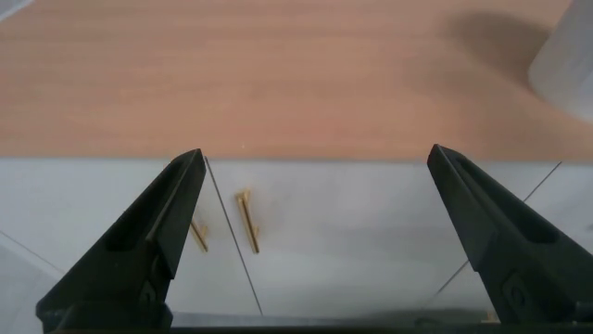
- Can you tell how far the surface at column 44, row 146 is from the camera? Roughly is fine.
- 0.33m.
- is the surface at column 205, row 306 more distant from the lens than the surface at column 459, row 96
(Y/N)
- Y.
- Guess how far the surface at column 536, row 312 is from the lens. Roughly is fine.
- 0.07m.
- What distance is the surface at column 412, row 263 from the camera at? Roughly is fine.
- 0.59m.
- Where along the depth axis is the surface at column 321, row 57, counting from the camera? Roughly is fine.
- 0.44m.
